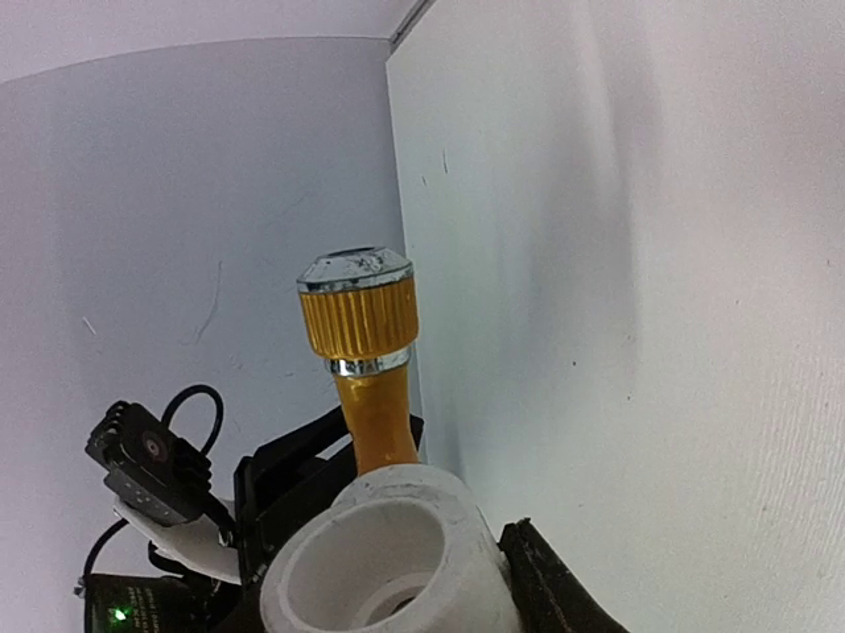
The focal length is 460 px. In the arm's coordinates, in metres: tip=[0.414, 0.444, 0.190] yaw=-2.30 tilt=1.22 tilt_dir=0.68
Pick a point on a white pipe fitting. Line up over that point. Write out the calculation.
White pipe fitting: pixel (383, 562)
Spot straight below the gripper: (423, 544)
Error right in the picture ~ 0.002 m
Error up in the picture ~ 0.001 m
Picture right, in the arm's axes = (cos(yaw), sin(yaw)) = (cos(-2.30), sin(-2.30)) = (-0.666, -0.746)
Picture up, in the arm's axes = (-sin(yaw), cos(yaw)) = (0.746, -0.666)
Move = error right * picture right + error up * picture up = 0.002 * (-0.666, -0.746) + 0.001 * (0.746, -0.666) = (-0.001, -0.002) m
Target = tip + move = (0.414, 0.444) + (-0.001, -0.002) = (0.413, 0.442) m
Length of the move = sqrt((-0.001)**2 + (-0.002)**2) = 0.002 m
Lined up already (within 0.02 m)? 0.002 < 0.02, so yes
